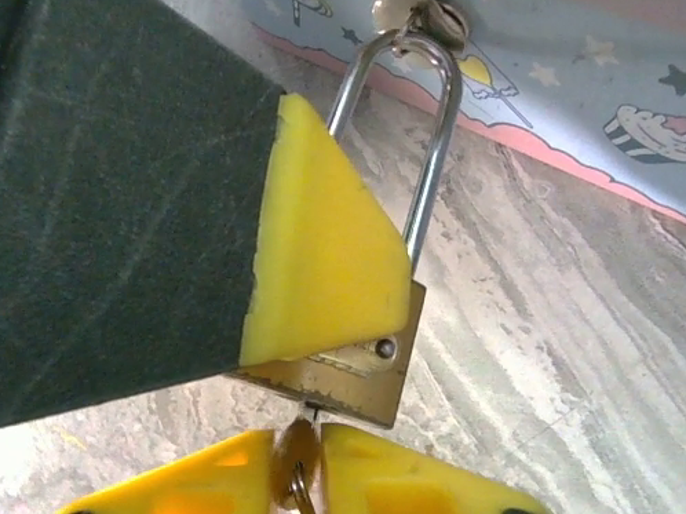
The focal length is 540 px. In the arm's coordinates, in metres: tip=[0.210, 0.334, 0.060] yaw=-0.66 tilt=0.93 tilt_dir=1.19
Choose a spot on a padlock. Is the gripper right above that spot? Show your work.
Padlock: at (354, 381)
Going straight down, the gripper lands at: (300, 453)
Error right in the picture ≈ 0.012 m
Error up in the picture ≈ 0.011 m
Picture right, in the arm's axes = (cos(yaw), sin(yaw)) = (cos(-0.66), sin(-0.66)) = (0.790, -0.613)
Picture up, in the arm's axes = (-sin(yaw), cos(yaw)) = (0.613, 0.790)
Move = error right * picture right + error up * picture up = 0.012 * (0.790, -0.613) + 0.011 * (0.613, 0.790) = (0.016, 0.001) m
New position = tip + move = (0.210, 0.334) + (0.016, 0.001) = (0.226, 0.335) m
Distance to move = sqrt(0.016^2 + 0.001^2) = 0.016 m
Lined up (within 0.02 m)? 0.016 < 0.02, so yes
